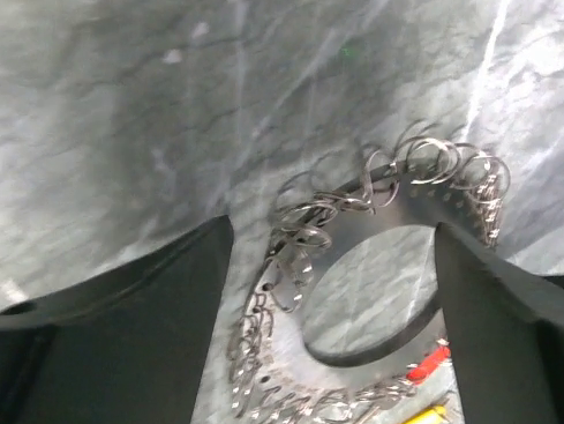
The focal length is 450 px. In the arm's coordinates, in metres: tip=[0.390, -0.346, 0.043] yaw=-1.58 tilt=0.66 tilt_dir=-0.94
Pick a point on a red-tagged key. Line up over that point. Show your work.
Red-tagged key: at (431, 364)
Going straight down, the gripper lands at: (296, 191)
Error right in the image ≈ 0.089 m
Error up in the image ≈ -0.160 m
Image right, in the arm's axes = (cos(yaw), sin(yaw)) = (cos(-1.58), sin(-1.58)) = (-0.009, -1.000)
Image up, in the arm's axes = (-sin(yaw), cos(yaw)) = (1.000, -0.009)
Move = error right × image right + error up × image up = 0.089 × (-0.009, -1.000) + (-0.160) × (1.000, -0.009) = (-0.161, -0.088) m
Goal = tip + move = (0.390, -0.346) + (-0.161, -0.088) = (0.229, -0.434) m
Length of the move = √((-0.161)² + (-0.088)²) = 0.183 m
Lined up before the move (within 0.02 m)? 0.183 ≥ 0.02, so no
